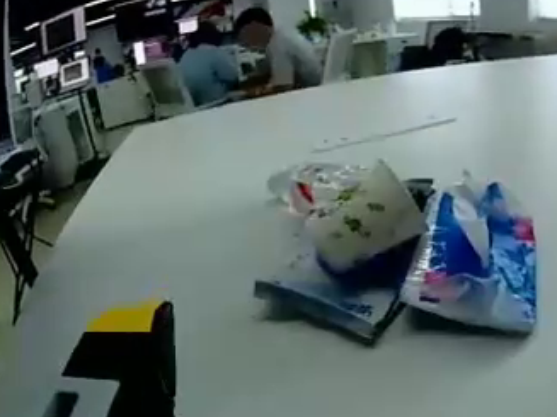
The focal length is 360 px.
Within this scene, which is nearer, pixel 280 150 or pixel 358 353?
pixel 358 353

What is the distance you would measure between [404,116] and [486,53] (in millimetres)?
2434

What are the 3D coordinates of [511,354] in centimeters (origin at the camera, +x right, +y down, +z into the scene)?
(14.8, 10.7, 19.3)

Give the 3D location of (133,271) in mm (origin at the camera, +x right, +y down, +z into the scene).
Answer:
(-168, 75, 386)

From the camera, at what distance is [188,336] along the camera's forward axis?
28.7cm

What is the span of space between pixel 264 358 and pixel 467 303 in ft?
0.487

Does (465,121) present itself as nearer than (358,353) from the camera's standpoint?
No

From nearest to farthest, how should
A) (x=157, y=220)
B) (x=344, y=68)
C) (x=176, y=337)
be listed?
(x=176, y=337) < (x=157, y=220) < (x=344, y=68)

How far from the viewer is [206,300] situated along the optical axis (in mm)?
324

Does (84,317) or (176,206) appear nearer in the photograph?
(84,317)

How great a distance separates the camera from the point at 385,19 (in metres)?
4.343

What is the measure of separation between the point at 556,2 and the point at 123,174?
9.974 feet

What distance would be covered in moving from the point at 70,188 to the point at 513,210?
3806 mm

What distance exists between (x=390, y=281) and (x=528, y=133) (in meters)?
0.434

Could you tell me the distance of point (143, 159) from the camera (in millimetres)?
763

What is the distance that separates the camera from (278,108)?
0.942 m

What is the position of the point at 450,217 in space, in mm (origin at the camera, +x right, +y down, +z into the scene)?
(128, 9, 250)

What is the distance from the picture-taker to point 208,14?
5422 mm

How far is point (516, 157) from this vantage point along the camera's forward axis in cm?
43.2

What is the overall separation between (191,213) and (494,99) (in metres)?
0.705

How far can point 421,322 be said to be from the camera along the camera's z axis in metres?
0.246

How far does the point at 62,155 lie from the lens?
3.085 meters

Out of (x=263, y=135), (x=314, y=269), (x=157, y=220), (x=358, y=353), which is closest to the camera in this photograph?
(x=358, y=353)
